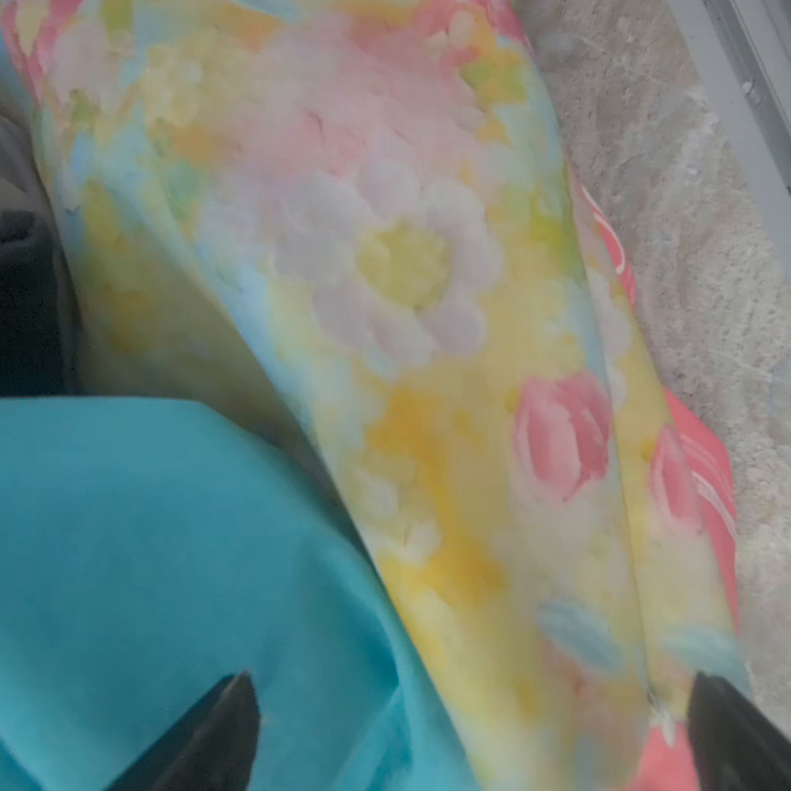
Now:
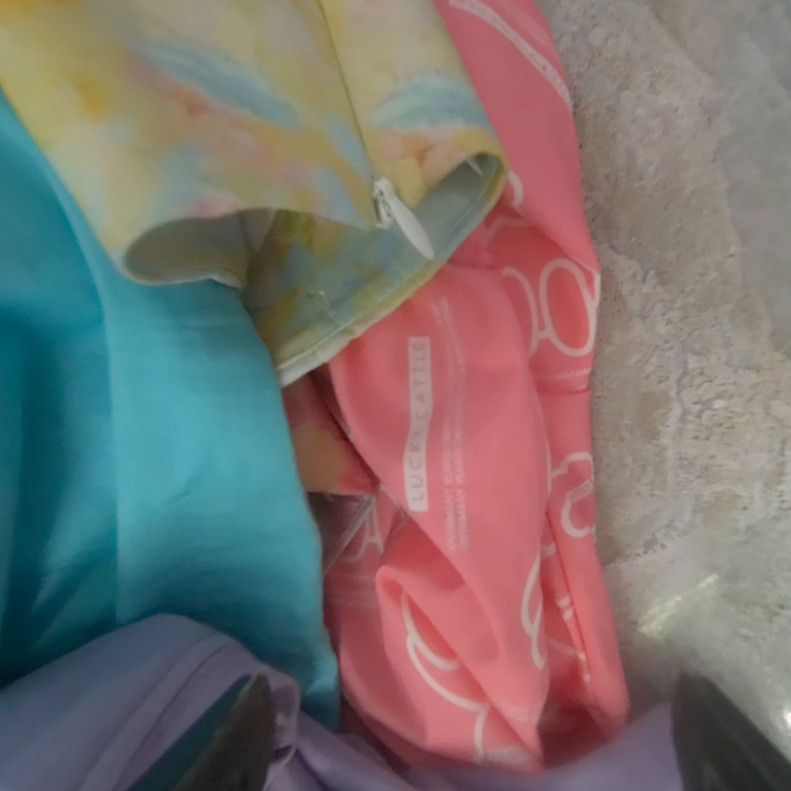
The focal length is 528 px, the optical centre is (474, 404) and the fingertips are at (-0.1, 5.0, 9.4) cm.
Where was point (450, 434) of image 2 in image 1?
out of view
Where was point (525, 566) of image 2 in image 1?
out of view
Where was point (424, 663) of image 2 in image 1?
out of view
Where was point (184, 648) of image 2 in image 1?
out of view
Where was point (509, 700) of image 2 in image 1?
out of view
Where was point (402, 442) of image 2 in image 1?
out of view
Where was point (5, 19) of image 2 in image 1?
[453, 602]
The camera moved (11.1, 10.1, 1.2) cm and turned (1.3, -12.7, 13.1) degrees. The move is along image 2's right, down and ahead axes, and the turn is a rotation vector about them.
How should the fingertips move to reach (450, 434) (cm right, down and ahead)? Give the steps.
Same point in image 1: out of view, so can't triangulate
Estimated depth ≈ 12.2 cm
Right of the camera = (x − centre x) × depth / focal length = (450 − 474) × 12.2 / 528 = -0.6 cm
Down from the camera = (y − centre y) × depth / focal length = (434 − 404) × 12.2 / 528 = 0.7 cm
From the fingertips = (right, down, depth) − fingertips = (-0.6, 0.7, 12.2) − (-0.1, 5.0, 9.4) = (-0.5, -4.3, 2.8) cm
If I closed now, would that point be between the fingertips? no
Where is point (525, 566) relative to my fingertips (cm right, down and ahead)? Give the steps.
Same point in image 1: out of view, so can't triangulate
Estimated depth ≈ 12.2 cm
Right of the camera ≈ 1.2 cm
Down from the camera ≈ 3.5 cm
From the fingertips = (right, down, depth) − fingertips = (1.2, 3.5, 12.2) − (-0.1, 5.0, 9.4) = (1.3, -1.5, 2.8) cm
If I closed now, would that point be between the fingertips? no
